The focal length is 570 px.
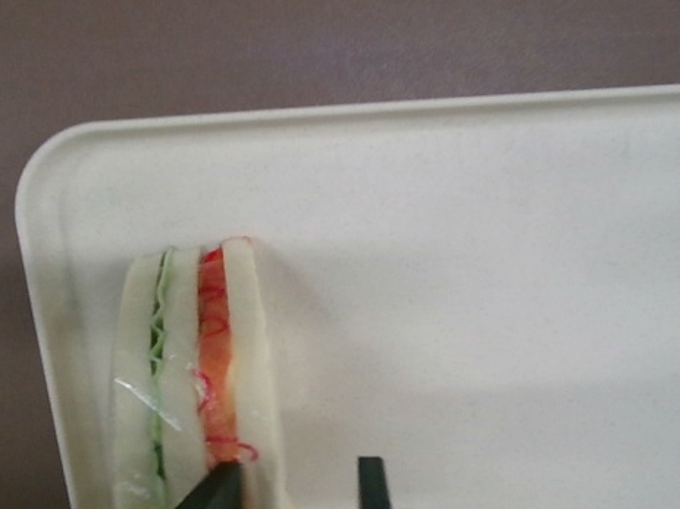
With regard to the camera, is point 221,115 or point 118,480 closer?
point 118,480

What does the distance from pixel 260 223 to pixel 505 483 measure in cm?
15.2

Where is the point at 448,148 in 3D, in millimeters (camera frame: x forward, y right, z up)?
(224, 43, 41)

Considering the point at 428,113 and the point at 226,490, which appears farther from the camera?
the point at 428,113

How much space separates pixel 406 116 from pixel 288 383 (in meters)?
0.116

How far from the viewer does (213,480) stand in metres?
0.140

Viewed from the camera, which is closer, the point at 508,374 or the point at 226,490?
the point at 226,490

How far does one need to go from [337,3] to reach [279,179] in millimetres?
69

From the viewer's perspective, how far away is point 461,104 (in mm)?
219

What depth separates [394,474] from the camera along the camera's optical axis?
0.776ft

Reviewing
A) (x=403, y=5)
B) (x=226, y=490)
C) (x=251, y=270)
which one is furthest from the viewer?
(x=403, y=5)

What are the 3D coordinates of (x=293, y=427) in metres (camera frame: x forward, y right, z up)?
(0.234, -0.019, -0.072)

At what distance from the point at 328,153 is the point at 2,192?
126 millimetres

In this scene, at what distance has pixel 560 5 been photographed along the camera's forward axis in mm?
221

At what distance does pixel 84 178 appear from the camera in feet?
0.735

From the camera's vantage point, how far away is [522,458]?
0.236 metres

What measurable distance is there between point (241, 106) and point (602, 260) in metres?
0.156

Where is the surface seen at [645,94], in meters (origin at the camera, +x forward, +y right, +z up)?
(0.221, 0.119, 0.062)

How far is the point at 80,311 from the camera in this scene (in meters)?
0.229

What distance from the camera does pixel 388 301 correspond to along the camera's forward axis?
0.752 feet

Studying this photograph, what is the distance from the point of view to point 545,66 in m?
0.223

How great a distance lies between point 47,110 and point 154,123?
0.135 ft

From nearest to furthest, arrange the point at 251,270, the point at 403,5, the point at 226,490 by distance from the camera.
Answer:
the point at 226,490 < the point at 251,270 < the point at 403,5
